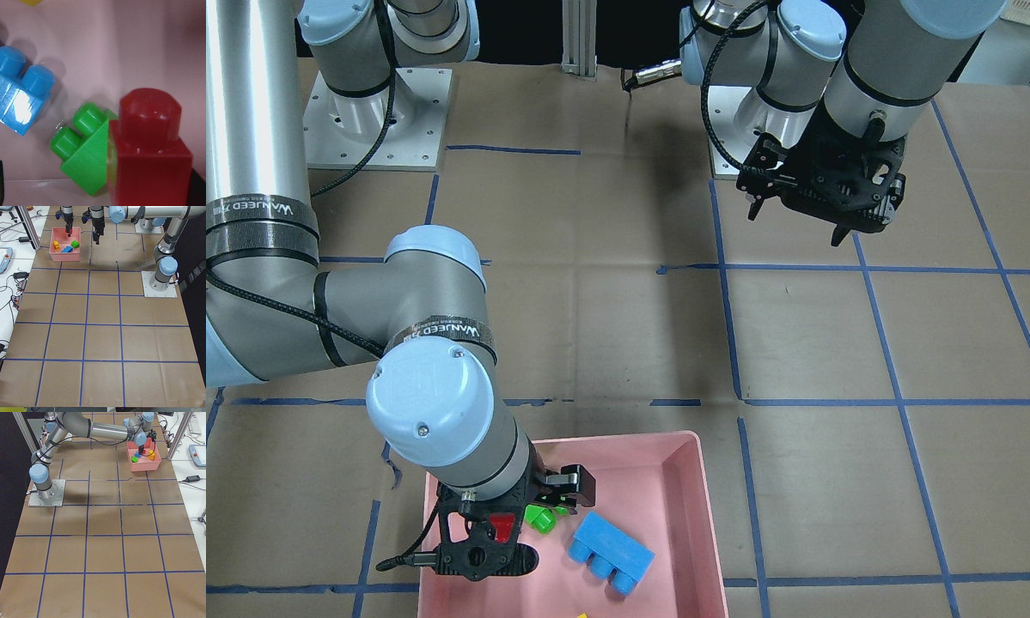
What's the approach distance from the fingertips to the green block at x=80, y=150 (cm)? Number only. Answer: 7.3
